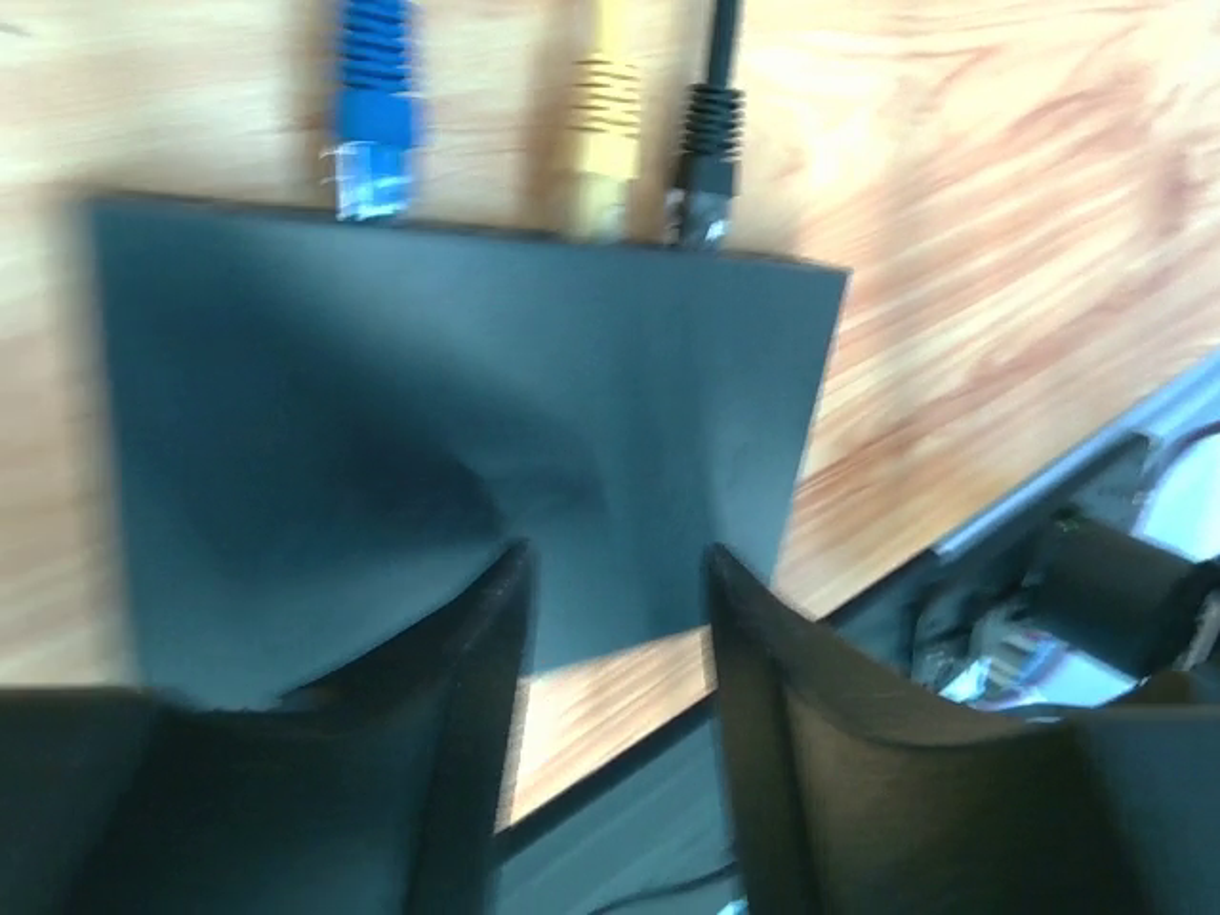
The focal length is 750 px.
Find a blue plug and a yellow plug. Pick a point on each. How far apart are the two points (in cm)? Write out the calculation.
Blue plug: pixel (378, 132), depth ≈ 11.9 cm
Yellow plug: pixel (603, 128), depth ≈ 14.2 cm
Gap across the image ≈ 3.7 cm
Depth gap = 14.2 - 11.9 = 2.3 cm
Distance = sqrt(gap across the image^2 + depth gap^2) = sqrt(3.7^2 + 2.3^2) = 4.4 cm
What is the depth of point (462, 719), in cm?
8.1
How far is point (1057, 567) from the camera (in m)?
0.340
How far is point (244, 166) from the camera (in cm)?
12.4
